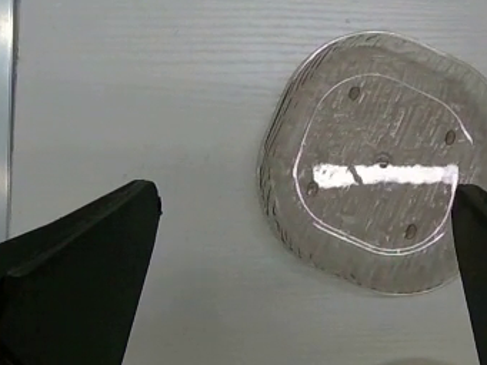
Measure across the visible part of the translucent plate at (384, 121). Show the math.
Real size ≈ 14.6 cm
Opposite edges: (341, 276), (432, 48)
Apparent size = √((432 − 341)² + (276 − 48)²) = 245 px
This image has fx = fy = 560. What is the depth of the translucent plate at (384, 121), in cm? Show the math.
Distance = focal length × real size ÷ apparent size = 560 × 14.6 ÷ 245 = 33.4 cm
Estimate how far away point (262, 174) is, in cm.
32.9
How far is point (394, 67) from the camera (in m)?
0.340
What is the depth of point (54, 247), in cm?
9.7
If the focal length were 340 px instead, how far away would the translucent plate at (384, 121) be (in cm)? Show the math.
Distance = focal length × real size ÷ apparent size = 340 × 14.6 ÷ 245 = 20.3 cm
